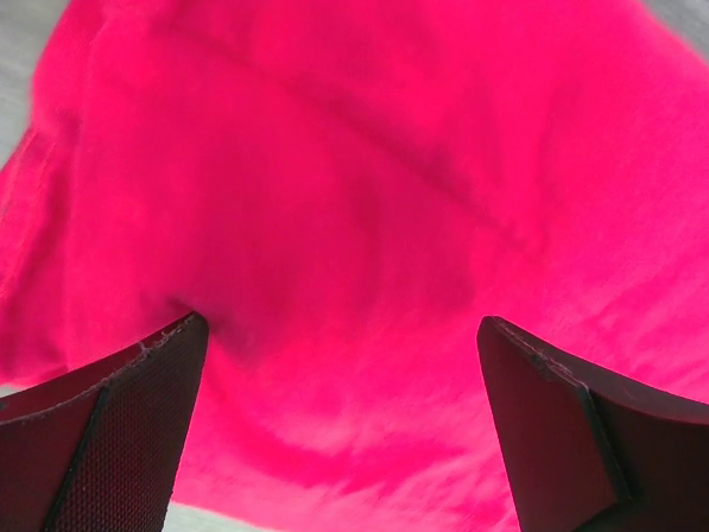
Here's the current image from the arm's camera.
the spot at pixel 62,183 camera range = 5in
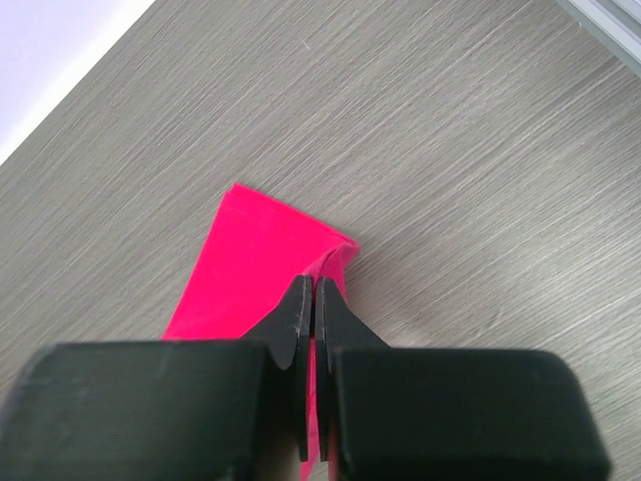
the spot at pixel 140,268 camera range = 17in
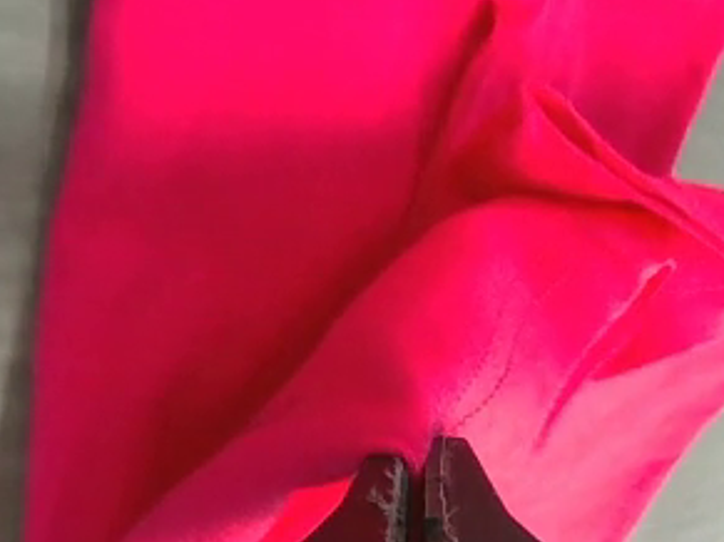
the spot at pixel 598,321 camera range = 8in
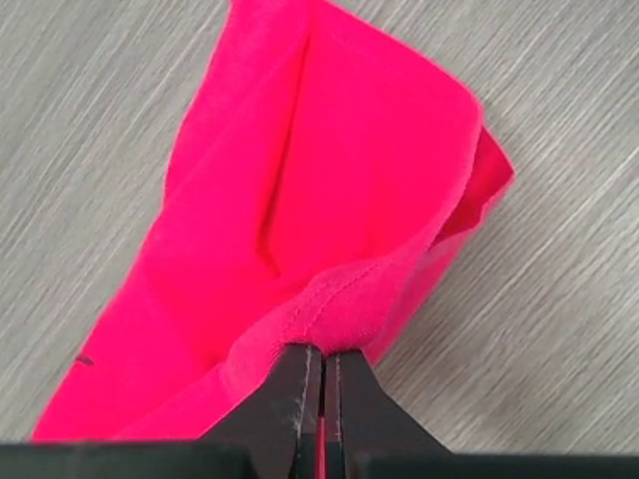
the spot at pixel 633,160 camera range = 12in
